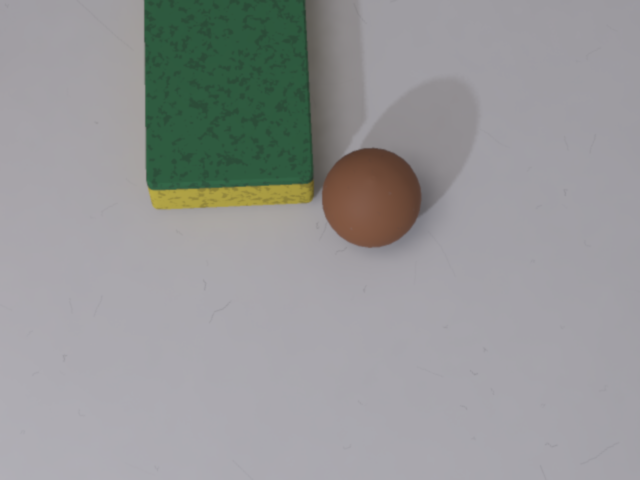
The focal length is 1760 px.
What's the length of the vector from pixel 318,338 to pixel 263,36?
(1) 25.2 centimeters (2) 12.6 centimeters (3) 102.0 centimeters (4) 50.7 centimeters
2
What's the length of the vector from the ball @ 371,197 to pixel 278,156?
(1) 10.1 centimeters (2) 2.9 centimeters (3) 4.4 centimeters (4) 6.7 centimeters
3
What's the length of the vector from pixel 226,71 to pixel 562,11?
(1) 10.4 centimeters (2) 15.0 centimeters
2
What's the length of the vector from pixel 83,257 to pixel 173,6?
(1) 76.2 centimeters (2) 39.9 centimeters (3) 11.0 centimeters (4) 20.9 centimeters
3
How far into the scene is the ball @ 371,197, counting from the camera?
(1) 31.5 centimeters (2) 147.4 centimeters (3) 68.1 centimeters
3
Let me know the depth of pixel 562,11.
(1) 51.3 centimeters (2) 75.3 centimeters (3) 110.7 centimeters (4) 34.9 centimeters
2
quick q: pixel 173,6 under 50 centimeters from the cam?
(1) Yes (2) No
2
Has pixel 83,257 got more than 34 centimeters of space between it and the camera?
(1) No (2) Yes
2
